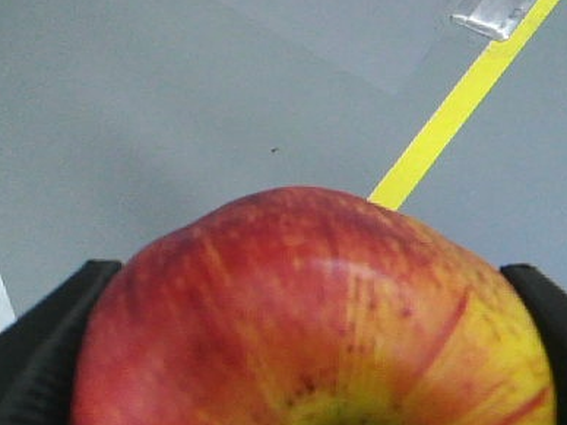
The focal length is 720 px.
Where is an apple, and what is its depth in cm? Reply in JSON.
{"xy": [301, 351], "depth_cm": 9.0}
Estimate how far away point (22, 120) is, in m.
1.637
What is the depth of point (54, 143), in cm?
156.7
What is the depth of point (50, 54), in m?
1.719
